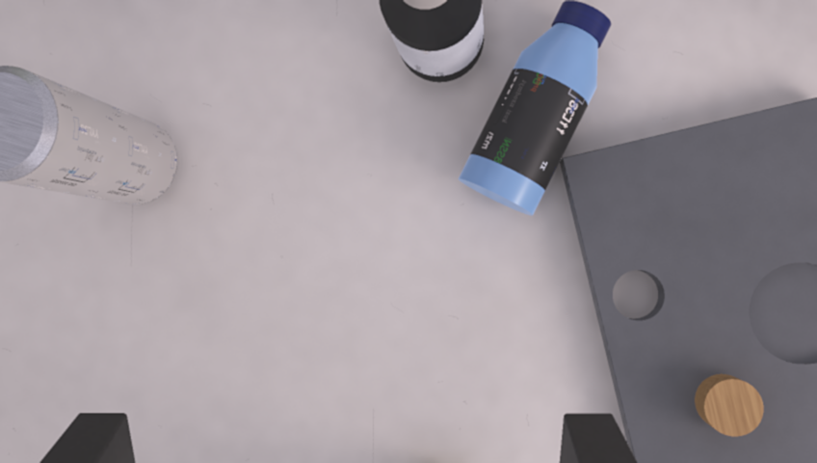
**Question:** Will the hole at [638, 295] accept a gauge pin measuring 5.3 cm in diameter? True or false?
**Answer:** false

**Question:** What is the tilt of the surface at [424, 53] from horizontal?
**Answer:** 90°

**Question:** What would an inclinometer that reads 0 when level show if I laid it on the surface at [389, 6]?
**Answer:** 59°

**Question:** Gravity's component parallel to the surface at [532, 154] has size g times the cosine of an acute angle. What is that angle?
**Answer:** 69°

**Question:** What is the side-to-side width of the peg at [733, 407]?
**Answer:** 2.9 cm

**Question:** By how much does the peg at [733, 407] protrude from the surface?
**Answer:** 1.9 cm

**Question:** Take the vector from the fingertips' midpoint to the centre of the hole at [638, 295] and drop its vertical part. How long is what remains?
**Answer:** 10.1 cm

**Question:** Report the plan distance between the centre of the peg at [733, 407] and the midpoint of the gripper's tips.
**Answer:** 15.2 cm

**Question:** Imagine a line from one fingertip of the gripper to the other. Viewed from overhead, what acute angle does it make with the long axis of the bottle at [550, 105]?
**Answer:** 63°

